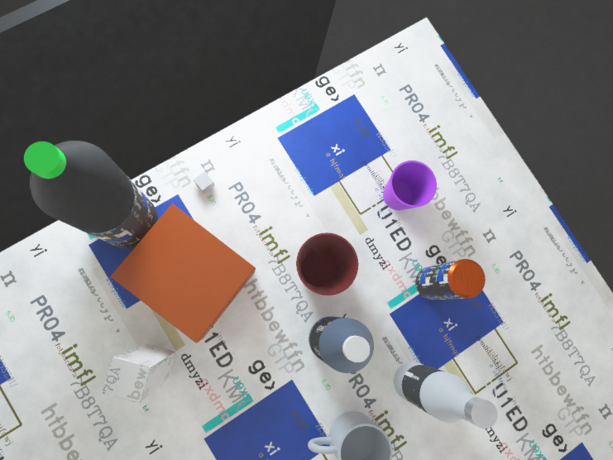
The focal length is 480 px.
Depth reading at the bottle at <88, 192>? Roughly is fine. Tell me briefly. Its depth is about 47 centimetres.
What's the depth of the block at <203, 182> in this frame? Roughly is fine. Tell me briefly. Its depth is about 73 centimetres.
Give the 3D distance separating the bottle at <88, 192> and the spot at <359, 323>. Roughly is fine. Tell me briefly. Estimated: 35 centimetres.
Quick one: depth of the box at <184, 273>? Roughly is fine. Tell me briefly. Roughly 63 centimetres.
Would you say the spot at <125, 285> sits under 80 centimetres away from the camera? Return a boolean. true
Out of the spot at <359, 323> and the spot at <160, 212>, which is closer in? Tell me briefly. That would be the spot at <359, 323>.
